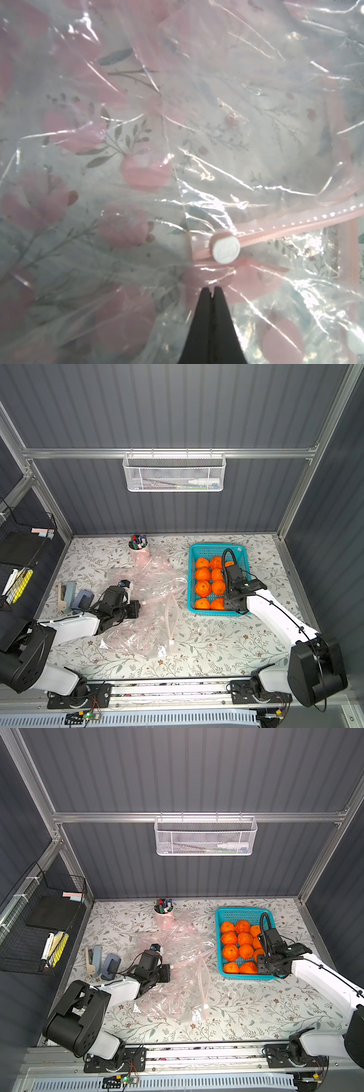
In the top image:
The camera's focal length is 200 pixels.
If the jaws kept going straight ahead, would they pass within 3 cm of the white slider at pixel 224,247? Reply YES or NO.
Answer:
YES
